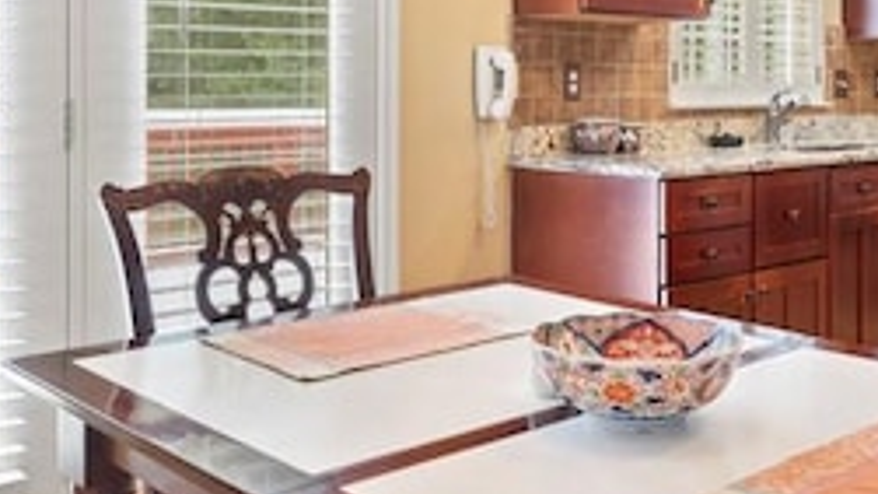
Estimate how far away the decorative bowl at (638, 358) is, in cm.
120.7
